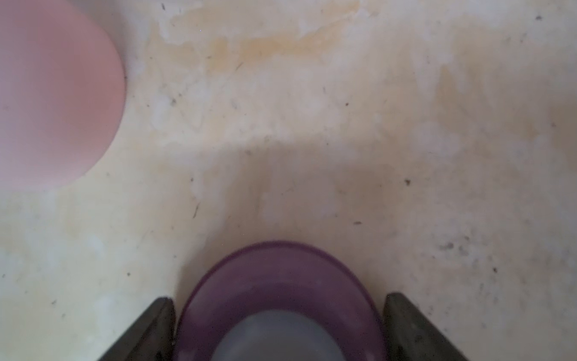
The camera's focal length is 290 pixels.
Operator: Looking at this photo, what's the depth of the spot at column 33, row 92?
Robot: Approximately 7.6 cm.
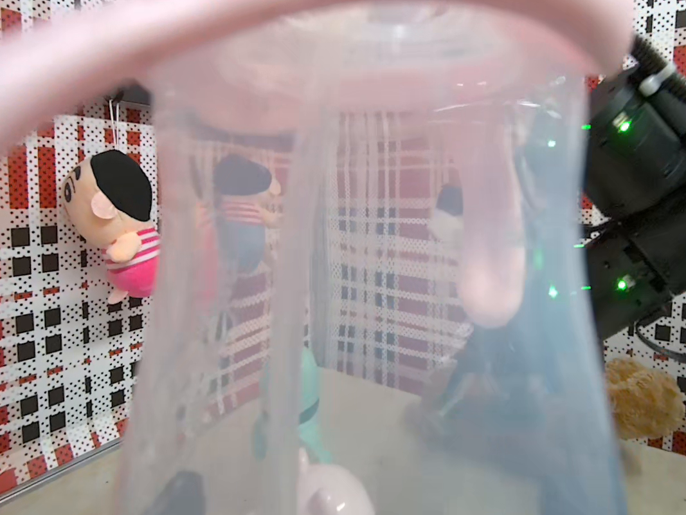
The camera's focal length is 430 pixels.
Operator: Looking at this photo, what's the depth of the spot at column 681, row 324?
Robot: Approximately 59.6 cm.
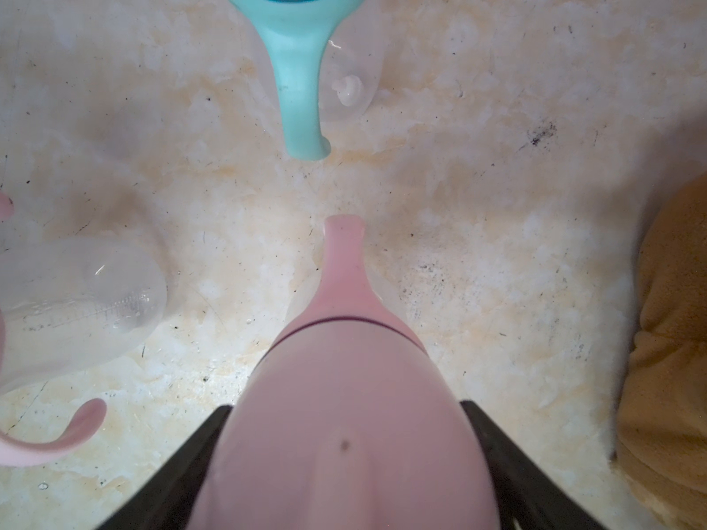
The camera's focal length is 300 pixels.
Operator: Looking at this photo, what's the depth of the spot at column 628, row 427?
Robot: Approximately 21.6 cm.
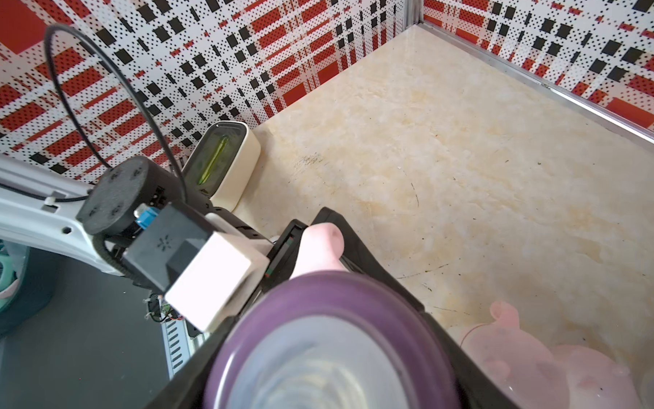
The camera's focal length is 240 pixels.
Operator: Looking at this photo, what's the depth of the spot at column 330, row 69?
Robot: Approximately 69.6 cm.
